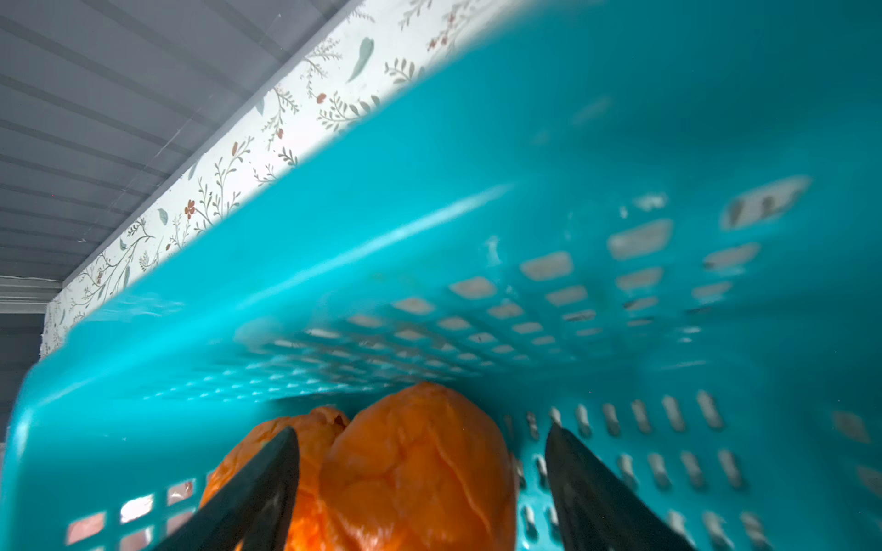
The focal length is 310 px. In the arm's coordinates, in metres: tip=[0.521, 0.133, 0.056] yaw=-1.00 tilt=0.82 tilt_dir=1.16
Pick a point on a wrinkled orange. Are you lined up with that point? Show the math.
Wrinkled orange: at (415, 467)
Going straight down, the gripper lands at: (429, 446)
Gap right in the image ~ 0.002 m
Gap up in the image ~ -0.002 m
Image right, in the arm's axes = (cos(yaw), sin(yaw)) = (cos(-1.00), sin(-1.00)) = (0.540, -0.841)
Image up, in the arm's axes = (-sin(yaw), cos(yaw)) = (0.841, 0.540)
Move = gap right * image right + gap up * image up = 0.002 * (0.540, -0.841) + (-0.002) * (0.841, 0.540) = (-0.001, -0.003) m
New position = tip + move = (0.521, 0.133) + (-0.001, -0.003) = (0.520, 0.130) m
Distance to move = sqrt((-0.001)**2 + (-0.003)**2) = 0.003 m
Lined up (within 0.02 m)? 0.003 < 0.02, so yes
